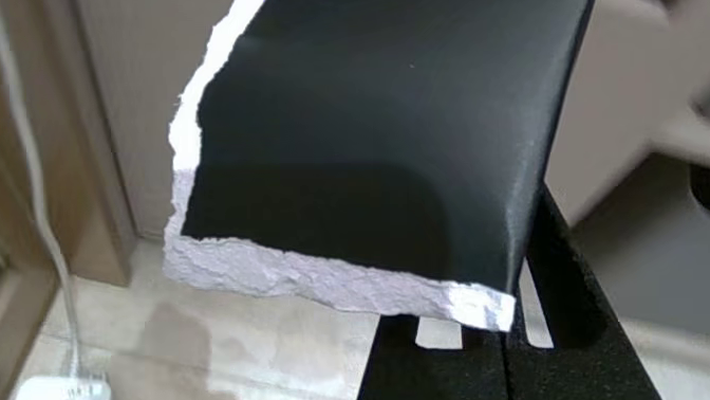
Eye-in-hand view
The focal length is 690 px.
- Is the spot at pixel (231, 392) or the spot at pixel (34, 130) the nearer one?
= spot at pixel (34, 130)
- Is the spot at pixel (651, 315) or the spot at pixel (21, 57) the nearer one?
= spot at pixel (21, 57)
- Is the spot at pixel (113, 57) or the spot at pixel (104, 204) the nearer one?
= spot at pixel (113, 57)
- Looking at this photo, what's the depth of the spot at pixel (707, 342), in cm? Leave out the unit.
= 88.0
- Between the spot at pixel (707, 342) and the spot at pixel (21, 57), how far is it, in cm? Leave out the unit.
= 84.3
